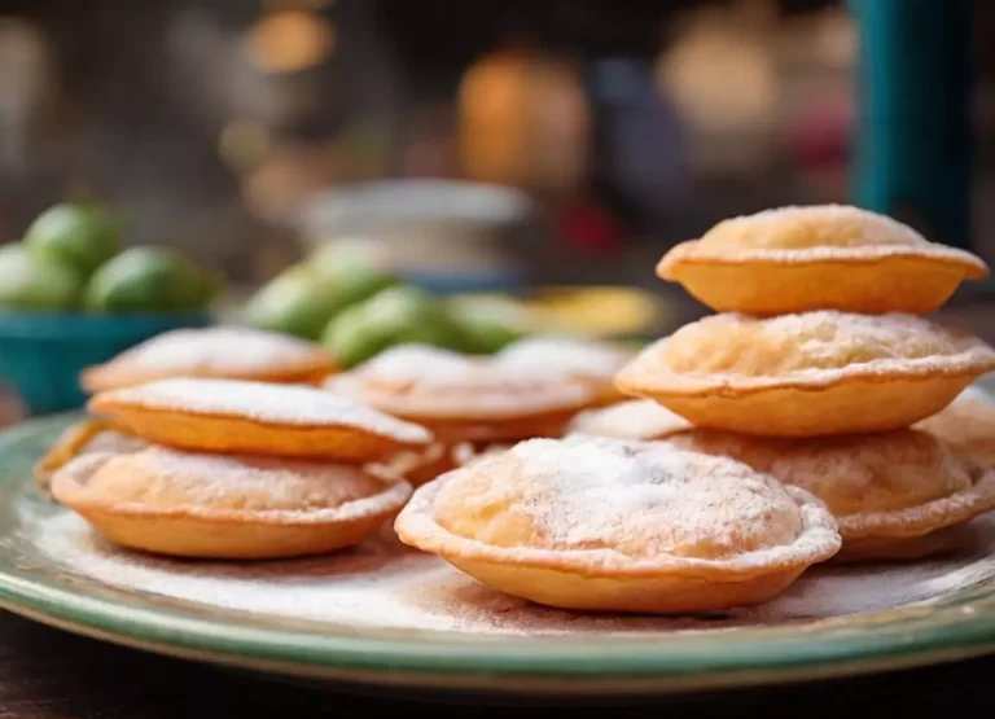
Which is nearest the camera out of the spot at <207, 474> and the green lime at <390, 325>?
=> The spot at <207, 474>.
Determine whether the stack of fried pastries at <229, 468> is positioned farther from the camera than the spot at <755, 568>. (Y/N)
=> Y.
From this vantage point, how far off is the fried pastry at <621, 526>? Report lengths in inches.
=> Roughly 14.9 inches.
Which sits closer to the camera, the spot at <709, 478> or the pile of limes at <373, 310>, in this frame?
=> The spot at <709, 478>.
More than 6.9 inches between the camera and the spot at <792, 268>? (Y/N)
=> Y.
